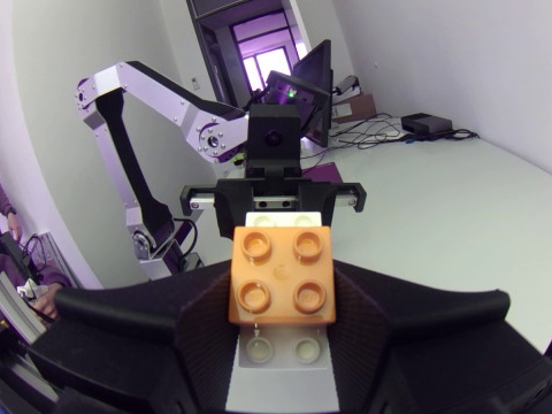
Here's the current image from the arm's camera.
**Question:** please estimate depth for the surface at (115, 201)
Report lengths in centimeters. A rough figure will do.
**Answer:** Its depth is about 137cm.

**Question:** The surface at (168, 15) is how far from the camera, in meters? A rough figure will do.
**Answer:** It's 2.12m away.

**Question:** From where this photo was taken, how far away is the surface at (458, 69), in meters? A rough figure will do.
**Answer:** 0.68m from the camera.

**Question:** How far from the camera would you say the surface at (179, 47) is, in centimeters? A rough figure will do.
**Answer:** Roughly 232cm from the viewpoint.

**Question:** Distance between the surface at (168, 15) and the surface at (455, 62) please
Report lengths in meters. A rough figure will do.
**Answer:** 2.83m or so.

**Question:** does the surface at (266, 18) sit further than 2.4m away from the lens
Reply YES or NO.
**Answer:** YES.

